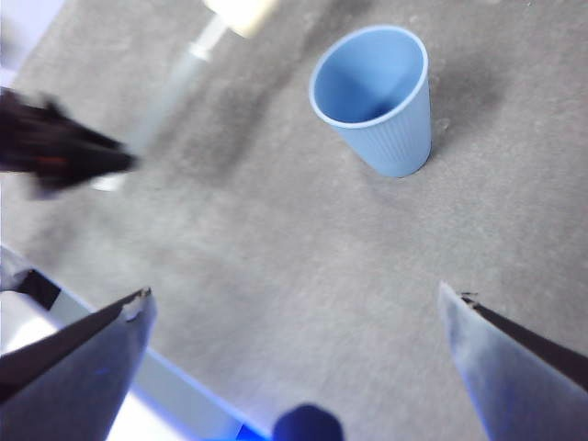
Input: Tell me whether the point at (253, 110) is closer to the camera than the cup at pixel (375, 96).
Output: no
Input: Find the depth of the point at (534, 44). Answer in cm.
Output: It's about 35.4 cm away.
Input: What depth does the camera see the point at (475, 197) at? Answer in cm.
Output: Close to 33.0 cm.
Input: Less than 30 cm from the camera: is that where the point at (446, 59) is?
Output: no
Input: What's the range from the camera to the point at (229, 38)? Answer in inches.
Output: It's 20.8 in away.
